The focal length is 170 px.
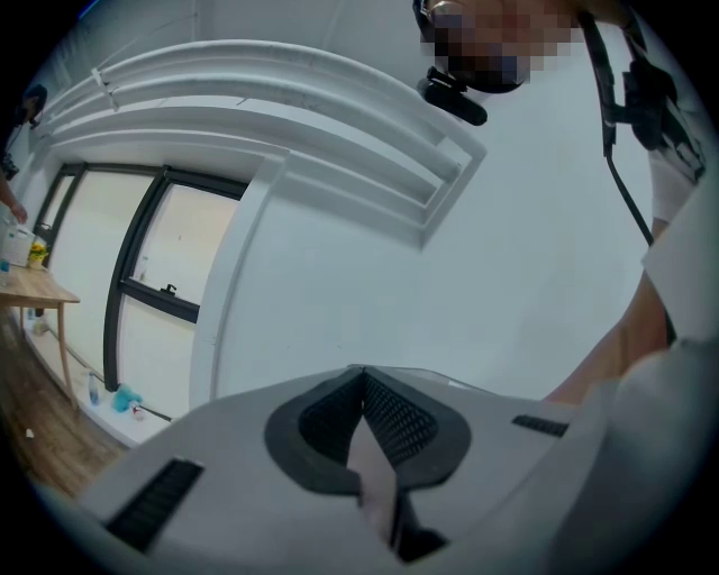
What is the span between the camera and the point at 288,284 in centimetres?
71.6

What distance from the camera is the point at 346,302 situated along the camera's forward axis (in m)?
0.808

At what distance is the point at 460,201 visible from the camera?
30.50 inches

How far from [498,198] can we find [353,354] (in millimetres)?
974

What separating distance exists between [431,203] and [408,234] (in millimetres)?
282

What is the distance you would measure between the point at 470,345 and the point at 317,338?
636 mm

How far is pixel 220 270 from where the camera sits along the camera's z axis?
1.909 feet

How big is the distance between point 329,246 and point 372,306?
14.44 inches

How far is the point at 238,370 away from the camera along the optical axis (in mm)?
588

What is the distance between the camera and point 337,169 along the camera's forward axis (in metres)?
0.884

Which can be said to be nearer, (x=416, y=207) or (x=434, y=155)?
(x=434, y=155)

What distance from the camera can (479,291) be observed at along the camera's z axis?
59.0 centimetres

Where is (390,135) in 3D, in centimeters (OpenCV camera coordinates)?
(15.9, -77.4, 69.3)

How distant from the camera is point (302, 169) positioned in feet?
2.634

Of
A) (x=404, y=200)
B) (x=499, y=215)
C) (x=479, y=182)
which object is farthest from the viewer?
(x=404, y=200)

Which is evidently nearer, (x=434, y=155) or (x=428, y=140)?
(x=434, y=155)

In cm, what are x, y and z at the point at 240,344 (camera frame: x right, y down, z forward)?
(-49.8, 24.6, 60.9)

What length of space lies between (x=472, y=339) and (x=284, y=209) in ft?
3.277

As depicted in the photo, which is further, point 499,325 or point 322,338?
point 322,338

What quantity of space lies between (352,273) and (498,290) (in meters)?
0.633

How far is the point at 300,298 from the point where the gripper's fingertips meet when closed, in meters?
0.675

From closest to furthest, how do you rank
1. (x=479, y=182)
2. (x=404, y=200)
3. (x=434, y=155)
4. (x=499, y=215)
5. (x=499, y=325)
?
(x=499, y=325) < (x=499, y=215) < (x=479, y=182) < (x=434, y=155) < (x=404, y=200)

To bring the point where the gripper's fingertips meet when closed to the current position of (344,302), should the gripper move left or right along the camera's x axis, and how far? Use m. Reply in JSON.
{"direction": "left", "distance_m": 0.080}

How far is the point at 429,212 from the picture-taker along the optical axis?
3.323 ft

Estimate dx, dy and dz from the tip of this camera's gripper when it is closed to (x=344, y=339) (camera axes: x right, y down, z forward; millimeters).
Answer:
(-79, 202, 670)

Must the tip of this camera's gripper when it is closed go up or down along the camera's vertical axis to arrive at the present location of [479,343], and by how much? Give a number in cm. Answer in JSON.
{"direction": "down", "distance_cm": 15.8}

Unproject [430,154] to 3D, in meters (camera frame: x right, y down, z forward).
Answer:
(0.397, -0.731, 0.761)
